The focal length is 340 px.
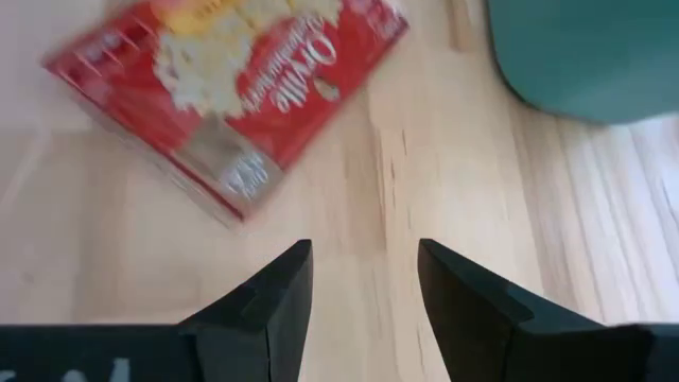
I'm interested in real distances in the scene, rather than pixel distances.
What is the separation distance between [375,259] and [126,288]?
0.369 feet

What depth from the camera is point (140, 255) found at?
0.140m

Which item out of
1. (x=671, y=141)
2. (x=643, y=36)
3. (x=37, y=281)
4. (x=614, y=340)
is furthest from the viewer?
(x=671, y=141)

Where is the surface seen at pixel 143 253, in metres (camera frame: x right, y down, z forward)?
(-0.080, 0.025, 0.141)

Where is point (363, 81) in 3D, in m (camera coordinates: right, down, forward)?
(0.015, -0.065, 0.198)

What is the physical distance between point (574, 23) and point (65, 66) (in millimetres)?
257

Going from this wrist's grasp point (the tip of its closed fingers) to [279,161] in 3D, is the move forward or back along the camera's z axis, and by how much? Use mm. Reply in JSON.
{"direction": "forward", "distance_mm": 55}

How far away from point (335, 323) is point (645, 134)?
0.334 m

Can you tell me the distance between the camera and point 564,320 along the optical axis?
0.058 meters

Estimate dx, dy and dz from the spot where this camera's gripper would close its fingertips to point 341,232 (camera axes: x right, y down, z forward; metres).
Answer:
(-0.009, 0.002, 0.067)

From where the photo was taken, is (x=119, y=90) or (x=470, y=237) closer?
(x=119, y=90)

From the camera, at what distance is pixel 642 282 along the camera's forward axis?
10.01 inches

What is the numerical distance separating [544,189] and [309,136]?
176mm

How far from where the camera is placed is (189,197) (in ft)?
0.502

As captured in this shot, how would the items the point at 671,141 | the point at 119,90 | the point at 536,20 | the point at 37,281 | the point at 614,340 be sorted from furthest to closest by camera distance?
the point at 671,141, the point at 536,20, the point at 119,90, the point at 37,281, the point at 614,340

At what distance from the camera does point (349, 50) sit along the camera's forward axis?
0.194 metres

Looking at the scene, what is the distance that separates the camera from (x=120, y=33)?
153 millimetres

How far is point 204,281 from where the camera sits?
0.147 metres

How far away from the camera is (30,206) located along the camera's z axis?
13.1cm

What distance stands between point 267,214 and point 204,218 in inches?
1.13

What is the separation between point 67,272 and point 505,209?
0.233 metres

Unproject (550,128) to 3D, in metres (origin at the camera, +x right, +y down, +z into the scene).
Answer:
(0.162, -0.049, 0.259)

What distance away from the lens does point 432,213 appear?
7.86 inches

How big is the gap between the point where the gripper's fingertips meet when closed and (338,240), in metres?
0.066

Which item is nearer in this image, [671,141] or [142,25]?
[142,25]

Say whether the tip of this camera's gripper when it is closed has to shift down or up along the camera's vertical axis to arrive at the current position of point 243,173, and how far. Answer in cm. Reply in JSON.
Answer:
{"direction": "up", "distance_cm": 2.8}
